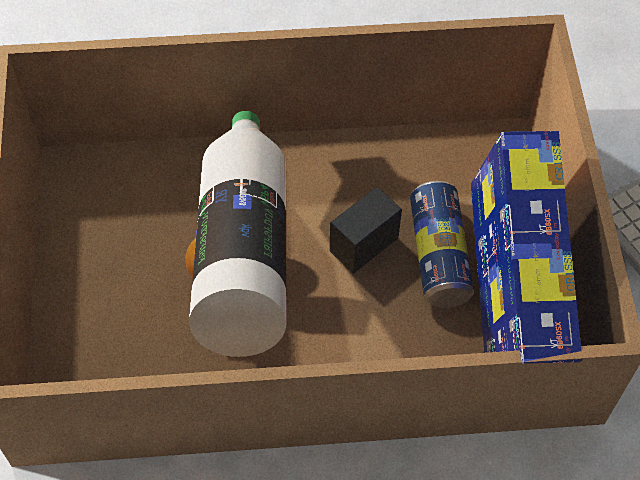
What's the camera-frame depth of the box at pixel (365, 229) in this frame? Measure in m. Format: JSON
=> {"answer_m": 1.22}
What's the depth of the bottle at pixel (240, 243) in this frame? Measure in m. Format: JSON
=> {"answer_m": 1.06}
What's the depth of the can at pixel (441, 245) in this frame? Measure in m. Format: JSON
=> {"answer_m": 1.22}
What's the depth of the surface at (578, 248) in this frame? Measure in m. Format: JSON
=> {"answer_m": 1.19}
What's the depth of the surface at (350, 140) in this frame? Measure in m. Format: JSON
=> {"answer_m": 1.35}
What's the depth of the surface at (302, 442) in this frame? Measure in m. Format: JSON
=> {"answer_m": 1.15}
